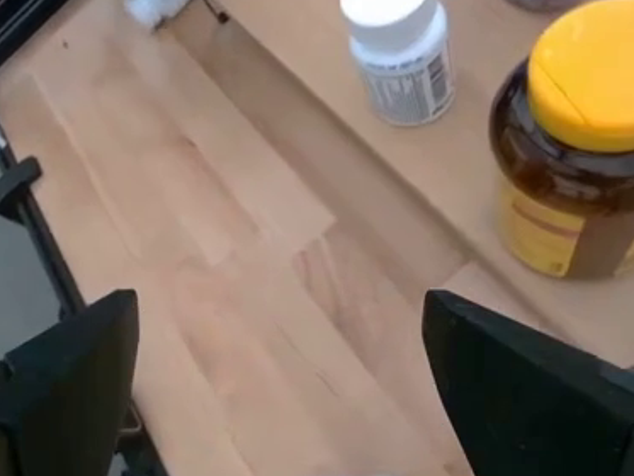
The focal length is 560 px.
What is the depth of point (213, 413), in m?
0.37
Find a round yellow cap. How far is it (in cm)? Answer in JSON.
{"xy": [622, 56], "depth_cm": 16.3}
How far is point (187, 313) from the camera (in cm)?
40.3
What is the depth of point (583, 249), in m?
0.22
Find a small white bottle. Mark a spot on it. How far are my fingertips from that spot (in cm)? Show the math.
Where the fingertips would meet: pixel (290, 313), depth ≈ 10.9 cm
Small white bottle: pixel (393, 9), depth ≈ 25.9 cm
Ahead = object depth - fingertip depth = 25.9 - 10.9 = 15.0 cm
Right of the fingertips ≈ 6.3 cm
Down from the fingertips ≈ -11.7 cm
Distance = √(ahead² + right² + down²) = √(15.0² + 6.3² + (-11.7)²) = 20.0 cm
